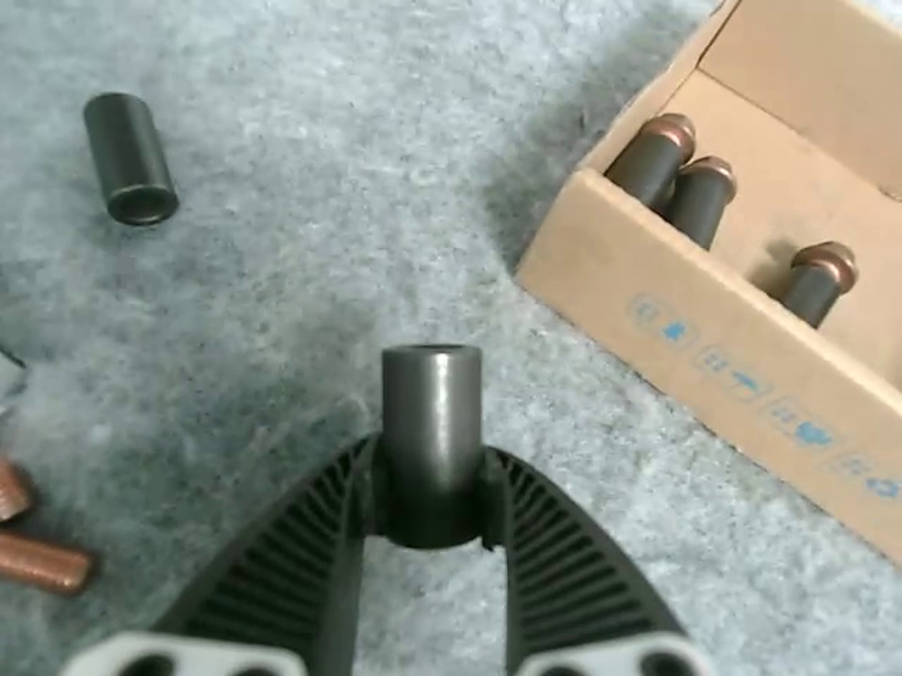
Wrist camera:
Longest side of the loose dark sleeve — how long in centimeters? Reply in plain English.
About 3.8 centimeters.
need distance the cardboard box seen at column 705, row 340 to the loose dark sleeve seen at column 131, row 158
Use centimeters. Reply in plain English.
My estimate is 15.9 centimeters.
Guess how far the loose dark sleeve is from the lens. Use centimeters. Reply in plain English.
Looks like 17.0 centimeters.
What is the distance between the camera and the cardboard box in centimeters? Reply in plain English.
Its depth is about 16.5 centimeters.
